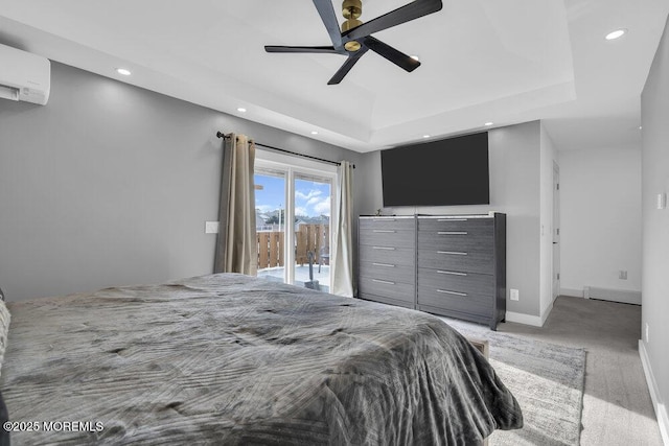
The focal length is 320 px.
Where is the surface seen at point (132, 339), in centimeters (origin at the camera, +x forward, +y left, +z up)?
(108, 69, -40)

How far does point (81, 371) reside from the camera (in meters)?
0.84

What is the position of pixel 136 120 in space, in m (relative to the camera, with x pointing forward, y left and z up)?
(2.67, 1.67, 0.87)

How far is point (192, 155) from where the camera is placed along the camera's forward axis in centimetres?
304

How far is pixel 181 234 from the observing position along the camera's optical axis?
2951 mm

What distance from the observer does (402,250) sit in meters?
4.13

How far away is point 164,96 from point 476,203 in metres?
3.59

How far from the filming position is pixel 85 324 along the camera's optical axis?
1.24 meters

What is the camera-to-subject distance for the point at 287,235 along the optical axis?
406 centimetres

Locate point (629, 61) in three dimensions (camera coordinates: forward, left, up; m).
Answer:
(2.21, -2.07, 1.13)

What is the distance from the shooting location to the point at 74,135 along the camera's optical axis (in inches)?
92.6

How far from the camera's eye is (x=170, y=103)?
290 centimetres

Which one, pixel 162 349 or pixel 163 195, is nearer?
pixel 162 349

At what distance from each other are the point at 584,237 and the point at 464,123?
3016mm

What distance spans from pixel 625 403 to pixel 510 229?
79.5 inches

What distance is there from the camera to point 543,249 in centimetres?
364

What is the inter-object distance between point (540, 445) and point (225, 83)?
11.3ft

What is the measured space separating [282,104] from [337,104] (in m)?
0.70

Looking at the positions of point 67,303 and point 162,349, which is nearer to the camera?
point 162,349

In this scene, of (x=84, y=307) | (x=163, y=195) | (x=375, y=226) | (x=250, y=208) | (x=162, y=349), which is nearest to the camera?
(x=162, y=349)

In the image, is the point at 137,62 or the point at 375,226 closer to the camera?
the point at 137,62

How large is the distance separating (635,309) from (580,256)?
1012mm

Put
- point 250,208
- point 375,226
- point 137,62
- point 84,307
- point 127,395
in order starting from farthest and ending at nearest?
point 375,226 → point 250,208 → point 137,62 → point 84,307 → point 127,395
